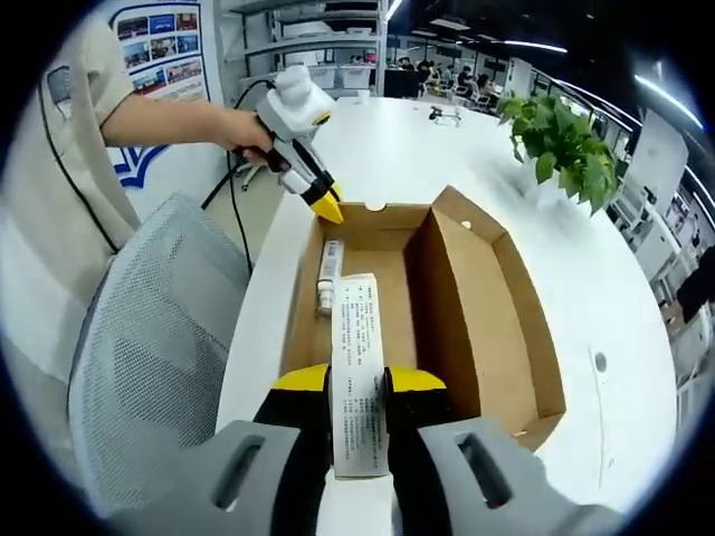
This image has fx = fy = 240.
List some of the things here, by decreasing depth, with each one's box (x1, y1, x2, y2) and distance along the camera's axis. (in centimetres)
- metal shelf: [323, 86, 375, 98]; 178.5 cm
- white tube: [317, 239, 344, 316]; 32.4 cm
- brown cardboard box: [282, 188, 565, 450]; 20.9 cm

